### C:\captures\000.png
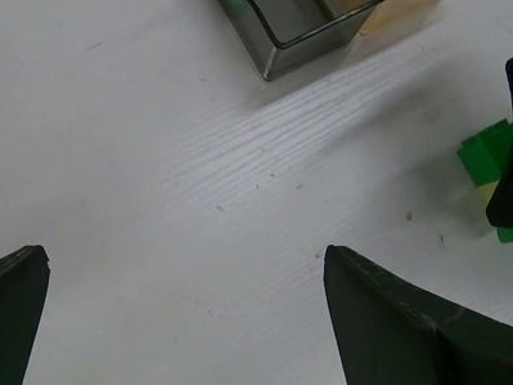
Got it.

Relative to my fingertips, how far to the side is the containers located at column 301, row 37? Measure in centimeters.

In the left-right direction, the containers located at column 301, row 37 is displaced from the claw by 6.6 cm to the right.

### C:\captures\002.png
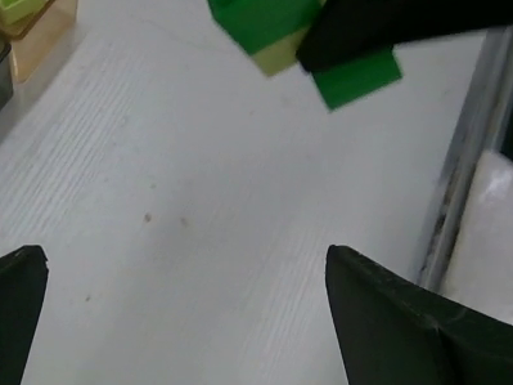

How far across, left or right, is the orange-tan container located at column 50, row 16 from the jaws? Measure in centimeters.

Seen from the wrist camera, the orange-tan container located at column 50, row 16 is offset from the fingertips by 9.4 cm to the left.

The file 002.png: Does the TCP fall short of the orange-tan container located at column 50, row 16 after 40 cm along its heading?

no

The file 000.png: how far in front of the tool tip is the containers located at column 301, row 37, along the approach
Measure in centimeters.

Along the gripper's pointing direction, the containers located at column 301, row 37 lies ahead of the fingertips by 18.1 cm.

